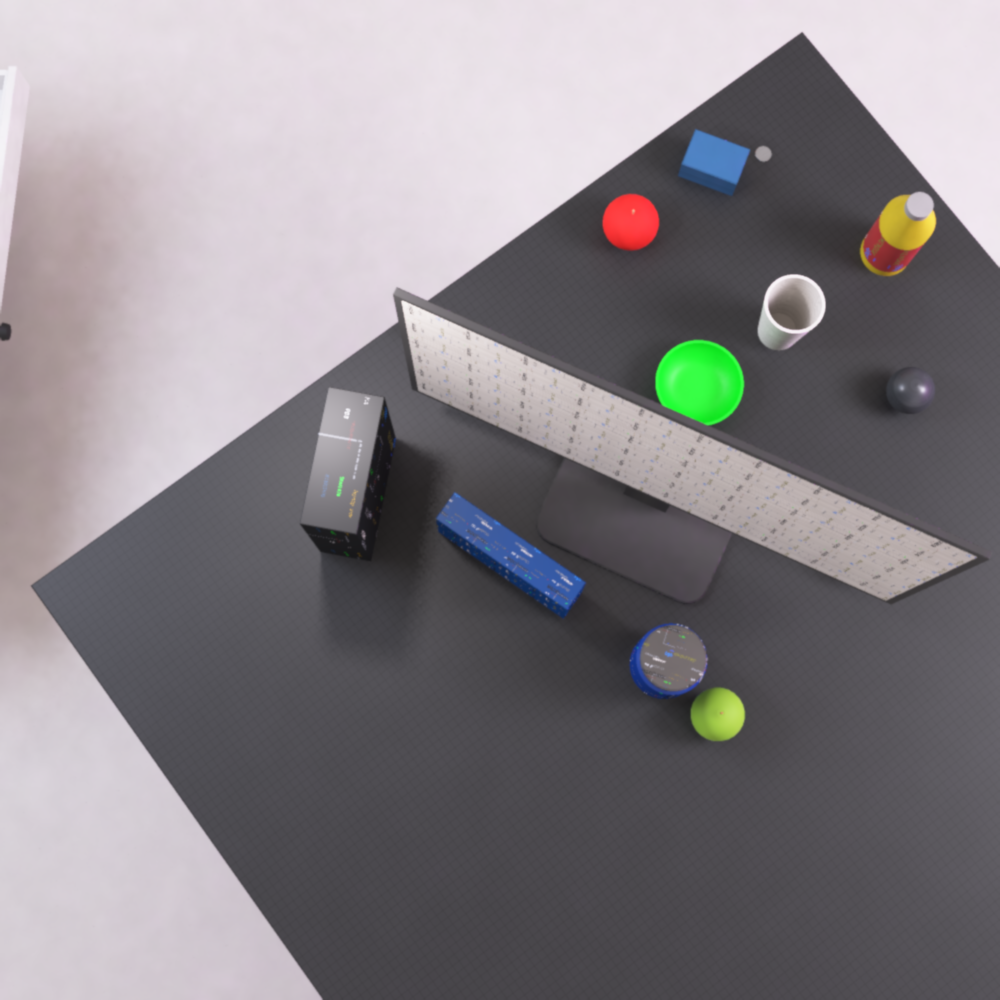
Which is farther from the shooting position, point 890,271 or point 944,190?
point 944,190

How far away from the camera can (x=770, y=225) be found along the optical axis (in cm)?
201.2

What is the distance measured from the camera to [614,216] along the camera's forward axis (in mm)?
1954

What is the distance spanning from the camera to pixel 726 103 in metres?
2.040

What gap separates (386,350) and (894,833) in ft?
2.725

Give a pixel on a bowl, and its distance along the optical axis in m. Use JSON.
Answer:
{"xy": [700, 381], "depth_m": 1.973}

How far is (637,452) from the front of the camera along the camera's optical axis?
65.52 inches

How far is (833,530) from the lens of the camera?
1611mm

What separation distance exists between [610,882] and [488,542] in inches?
16.49

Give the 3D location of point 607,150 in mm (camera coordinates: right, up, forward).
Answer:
(190, 619, 2875)

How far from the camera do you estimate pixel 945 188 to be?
2866mm

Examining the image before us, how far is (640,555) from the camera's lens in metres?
1.929

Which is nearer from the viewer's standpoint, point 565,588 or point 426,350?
point 426,350

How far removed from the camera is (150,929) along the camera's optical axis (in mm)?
2639

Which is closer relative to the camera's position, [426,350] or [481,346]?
[481,346]

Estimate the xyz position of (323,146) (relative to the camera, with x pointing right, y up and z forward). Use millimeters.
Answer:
(-312, 626, 2874)

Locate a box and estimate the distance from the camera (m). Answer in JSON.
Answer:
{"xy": [509, 555], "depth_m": 1.838}

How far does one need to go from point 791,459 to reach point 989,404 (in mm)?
252

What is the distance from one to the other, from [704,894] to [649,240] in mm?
778
